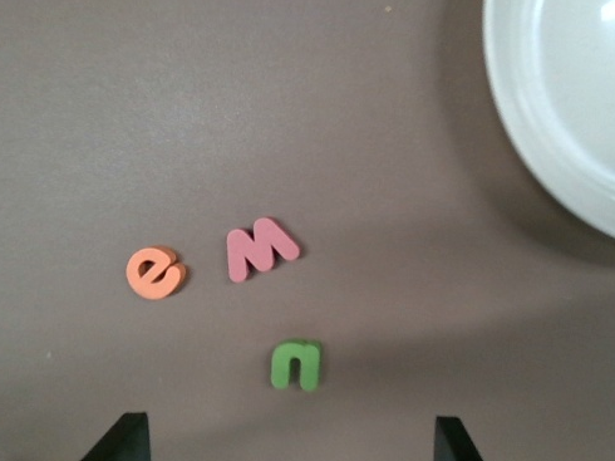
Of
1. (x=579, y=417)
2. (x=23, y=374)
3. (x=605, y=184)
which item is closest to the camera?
(x=605, y=184)

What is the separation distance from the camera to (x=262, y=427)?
0.251 meters

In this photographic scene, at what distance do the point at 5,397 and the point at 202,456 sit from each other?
0.111 m

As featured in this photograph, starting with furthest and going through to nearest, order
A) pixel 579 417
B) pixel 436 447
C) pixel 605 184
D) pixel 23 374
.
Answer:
pixel 23 374, pixel 579 417, pixel 605 184, pixel 436 447

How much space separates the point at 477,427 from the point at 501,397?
20 mm

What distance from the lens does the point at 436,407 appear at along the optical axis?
0.789 ft

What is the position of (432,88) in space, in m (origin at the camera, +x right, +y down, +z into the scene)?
(0.057, -0.065, 0.223)

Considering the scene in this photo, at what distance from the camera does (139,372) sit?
9.97 inches

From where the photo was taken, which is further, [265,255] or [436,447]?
[265,255]

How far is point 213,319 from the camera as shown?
24.6 cm

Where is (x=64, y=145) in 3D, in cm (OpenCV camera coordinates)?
(-11.8, -4.1, 24.3)

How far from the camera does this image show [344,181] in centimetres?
23.2

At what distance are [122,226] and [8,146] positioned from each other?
68 millimetres

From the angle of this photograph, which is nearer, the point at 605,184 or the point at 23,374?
the point at 605,184

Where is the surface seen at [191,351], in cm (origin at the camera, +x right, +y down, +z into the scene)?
(-5.9, 6.2, 24.9)

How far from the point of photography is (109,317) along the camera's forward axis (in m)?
0.251

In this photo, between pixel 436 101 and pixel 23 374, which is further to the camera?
pixel 23 374

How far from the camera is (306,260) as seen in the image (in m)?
0.238

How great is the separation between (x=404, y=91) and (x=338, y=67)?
33 millimetres

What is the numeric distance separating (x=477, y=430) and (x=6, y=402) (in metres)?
0.250

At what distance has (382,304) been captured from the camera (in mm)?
237

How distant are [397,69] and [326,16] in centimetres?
4.0

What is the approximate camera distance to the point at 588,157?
8.35 inches
